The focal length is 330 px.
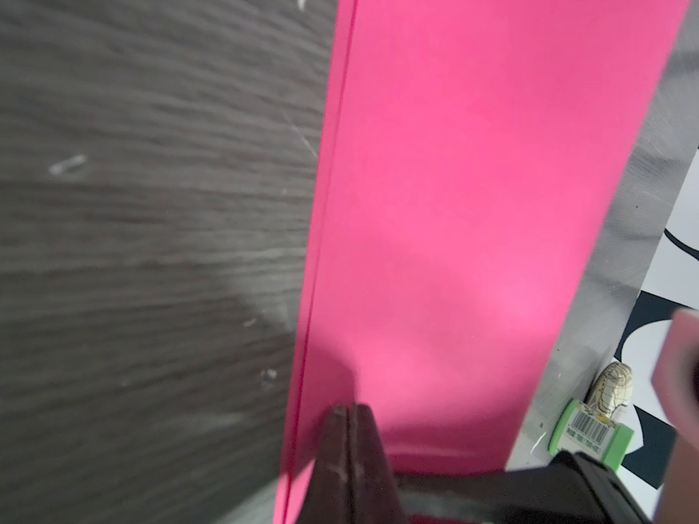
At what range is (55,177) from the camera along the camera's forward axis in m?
0.040

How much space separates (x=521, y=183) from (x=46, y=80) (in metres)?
0.101

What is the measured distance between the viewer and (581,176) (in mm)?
101

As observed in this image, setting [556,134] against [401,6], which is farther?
[556,134]

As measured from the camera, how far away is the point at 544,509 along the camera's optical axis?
109 millimetres

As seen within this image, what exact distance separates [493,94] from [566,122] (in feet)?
0.092

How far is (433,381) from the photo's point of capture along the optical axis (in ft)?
0.346

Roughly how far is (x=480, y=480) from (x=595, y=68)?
0.120 metres

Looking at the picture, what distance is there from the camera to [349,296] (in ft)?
0.267

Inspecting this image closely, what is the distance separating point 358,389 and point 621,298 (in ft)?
1.434

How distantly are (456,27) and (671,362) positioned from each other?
0.359ft

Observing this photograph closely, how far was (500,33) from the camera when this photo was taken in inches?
2.88

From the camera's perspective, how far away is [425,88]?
7.1cm

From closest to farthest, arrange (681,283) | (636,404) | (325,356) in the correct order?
(325,356) < (681,283) < (636,404)

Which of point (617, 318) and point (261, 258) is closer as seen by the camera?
point (261, 258)

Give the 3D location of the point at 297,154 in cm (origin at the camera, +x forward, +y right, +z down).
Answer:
(6.1, -1.0, -1.9)

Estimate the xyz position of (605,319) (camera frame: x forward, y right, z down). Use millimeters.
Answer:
(369, 275, 57)

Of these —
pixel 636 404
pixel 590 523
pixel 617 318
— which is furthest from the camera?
pixel 636 404

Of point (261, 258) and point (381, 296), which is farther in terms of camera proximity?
point (381, 296)

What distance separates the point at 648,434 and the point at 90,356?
784 mm

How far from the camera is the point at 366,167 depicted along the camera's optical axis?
0.071m

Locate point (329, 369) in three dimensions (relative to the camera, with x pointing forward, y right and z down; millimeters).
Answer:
(86, -5, 26)

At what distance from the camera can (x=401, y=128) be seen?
0.072 meters
